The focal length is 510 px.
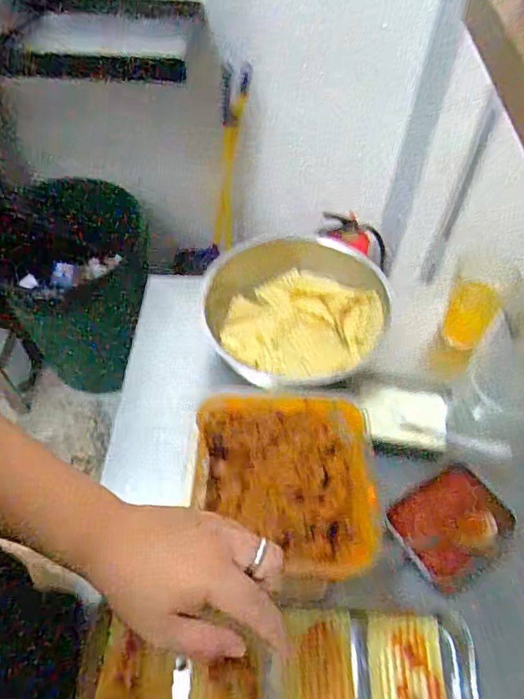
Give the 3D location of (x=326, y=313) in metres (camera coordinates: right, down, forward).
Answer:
(0.094, -0.053, 0.747)

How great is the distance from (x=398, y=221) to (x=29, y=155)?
94.7 centimetres

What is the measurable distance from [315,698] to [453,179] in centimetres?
118.8

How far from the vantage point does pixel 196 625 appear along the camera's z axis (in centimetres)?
34.1

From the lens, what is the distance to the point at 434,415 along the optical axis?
68.7 centimetres

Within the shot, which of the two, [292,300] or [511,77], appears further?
[511,77]

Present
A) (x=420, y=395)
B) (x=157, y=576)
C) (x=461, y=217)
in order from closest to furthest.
(x=157, y=576)
(x=420, y=395)
(x=461, y=217)

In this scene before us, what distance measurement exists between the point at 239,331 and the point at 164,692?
0.435 meters

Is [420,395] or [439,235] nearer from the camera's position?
[420,395]

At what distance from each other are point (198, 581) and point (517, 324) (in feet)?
1.884

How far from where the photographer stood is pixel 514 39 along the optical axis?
99.6 cm

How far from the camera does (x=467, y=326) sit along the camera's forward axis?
0.737 meters

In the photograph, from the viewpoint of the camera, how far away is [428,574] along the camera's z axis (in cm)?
55.3

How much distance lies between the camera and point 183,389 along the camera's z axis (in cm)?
70.9

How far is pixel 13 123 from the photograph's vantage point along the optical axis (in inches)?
39.49

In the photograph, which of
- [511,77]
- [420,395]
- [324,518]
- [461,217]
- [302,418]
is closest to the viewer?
[324,518]

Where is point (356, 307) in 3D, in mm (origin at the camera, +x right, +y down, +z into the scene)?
(136, -60, 734)

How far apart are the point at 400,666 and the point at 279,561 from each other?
0.255 meters

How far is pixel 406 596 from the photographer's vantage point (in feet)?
1.770

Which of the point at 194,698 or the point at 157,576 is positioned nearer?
the point at 157,576

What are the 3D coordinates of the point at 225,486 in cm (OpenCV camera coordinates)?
(-3.7, 14.1, 52.2)

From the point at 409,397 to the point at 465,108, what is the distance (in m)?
0.789

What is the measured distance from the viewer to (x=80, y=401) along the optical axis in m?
0.727
